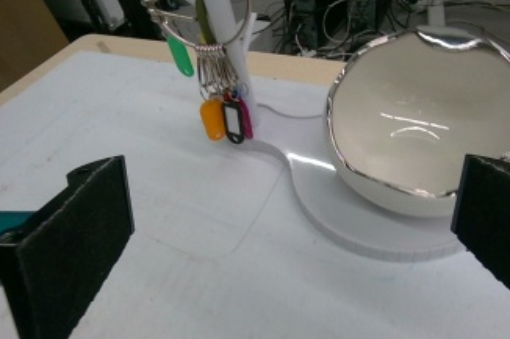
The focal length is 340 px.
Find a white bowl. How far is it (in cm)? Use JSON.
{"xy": [434, 99], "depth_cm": 26.5}
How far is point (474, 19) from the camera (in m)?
1.555
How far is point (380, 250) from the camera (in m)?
0.242
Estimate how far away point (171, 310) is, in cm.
25.4
